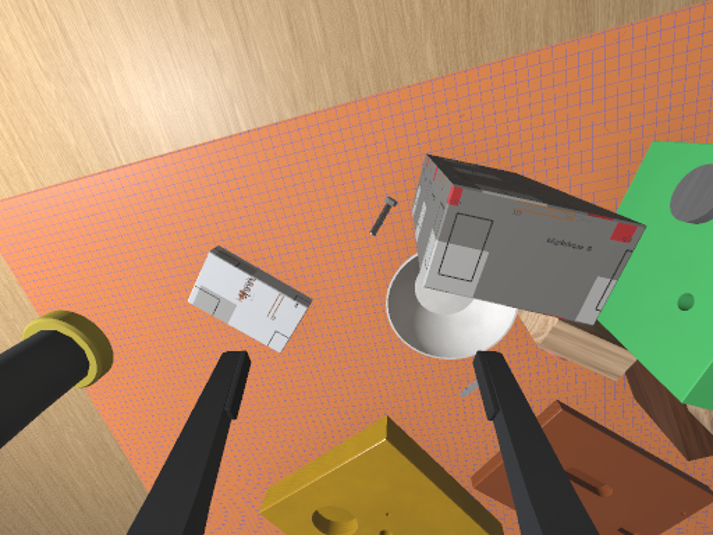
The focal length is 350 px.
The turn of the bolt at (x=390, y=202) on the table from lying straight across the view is 63°.
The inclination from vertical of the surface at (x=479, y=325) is 38°.
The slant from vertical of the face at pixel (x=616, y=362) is 90°.
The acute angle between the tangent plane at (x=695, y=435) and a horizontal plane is 0°.
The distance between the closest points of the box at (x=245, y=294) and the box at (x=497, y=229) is 0.127 m.
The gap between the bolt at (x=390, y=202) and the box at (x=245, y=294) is 0.087 m.
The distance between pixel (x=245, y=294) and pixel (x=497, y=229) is 0.247 m.
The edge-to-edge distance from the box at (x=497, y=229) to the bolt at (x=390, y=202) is 0.012 m.
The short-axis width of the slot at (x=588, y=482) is 0.016 m.
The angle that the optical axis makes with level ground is 67°.
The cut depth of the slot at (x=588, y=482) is 0.011 m.
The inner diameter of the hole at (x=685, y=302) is 0.010 m.
